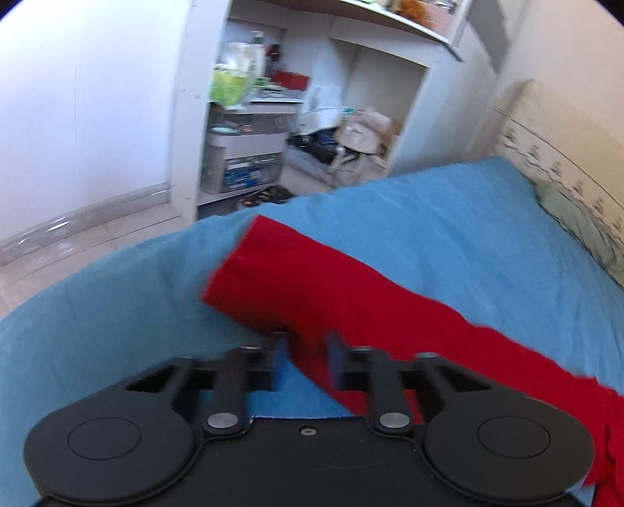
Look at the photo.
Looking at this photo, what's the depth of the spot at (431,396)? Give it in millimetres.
76
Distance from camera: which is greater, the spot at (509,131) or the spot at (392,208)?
spot at (509,131)
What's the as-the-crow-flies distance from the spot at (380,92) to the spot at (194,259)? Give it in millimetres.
861
